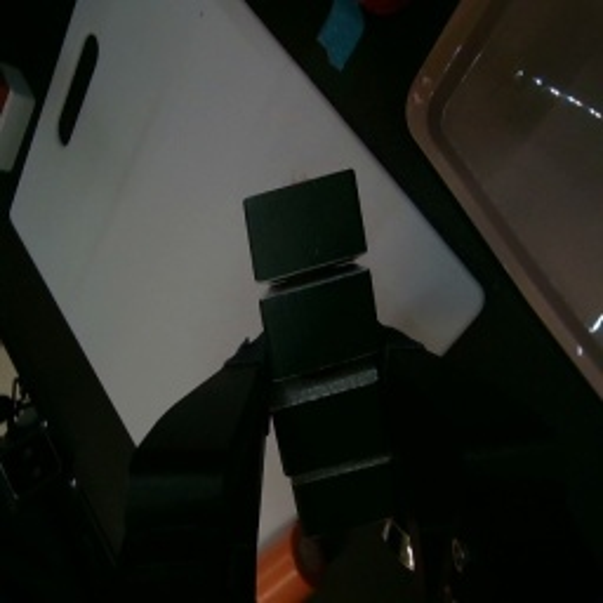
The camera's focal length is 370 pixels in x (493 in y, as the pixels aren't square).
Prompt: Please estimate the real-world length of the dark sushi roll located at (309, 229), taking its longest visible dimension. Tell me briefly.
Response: 1.3 inches end to end.

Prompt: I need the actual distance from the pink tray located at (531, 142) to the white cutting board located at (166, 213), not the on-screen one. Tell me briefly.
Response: Straight line: 10.2 inches.

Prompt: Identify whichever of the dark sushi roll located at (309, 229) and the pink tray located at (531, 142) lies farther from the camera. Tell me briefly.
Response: The pink tray is farther.

